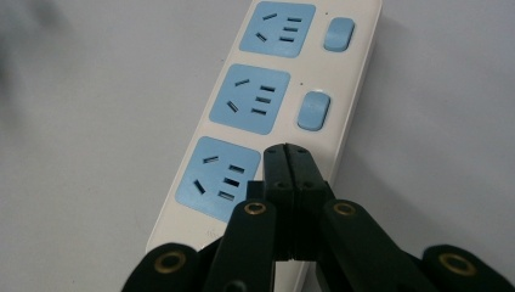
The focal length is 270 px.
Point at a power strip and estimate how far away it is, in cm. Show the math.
Pixel: (283, 99)
Opposite edges: (207, 101), (339, 158)
Size in the image = sqrt((339 - 207)**2 + (158 - 101)**2) = 144 px
Physical size ~ 7.1 cm
Depth = focal length * physical size / size in the image = 270 * 7.1 / 144 = 13.3 cm
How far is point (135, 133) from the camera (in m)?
0.181
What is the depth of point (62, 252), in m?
0.167
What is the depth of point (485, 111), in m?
0.124
